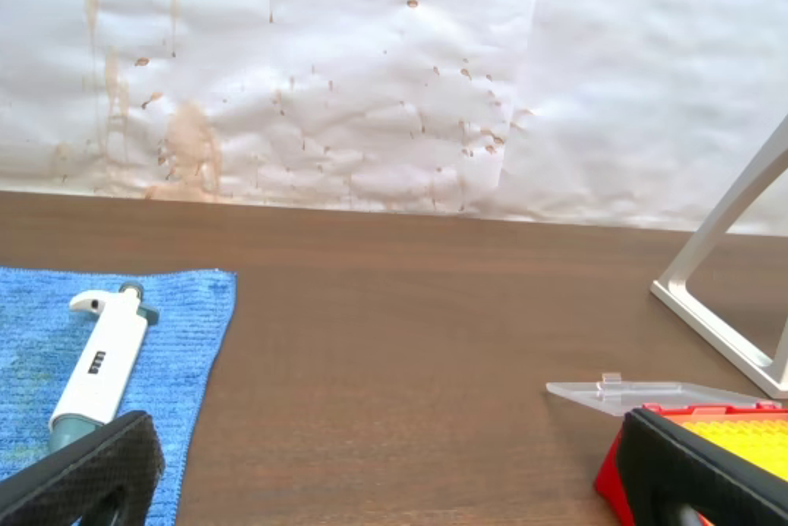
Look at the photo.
- Side of the cloth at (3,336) with respect to the end effector: left or right?
- left
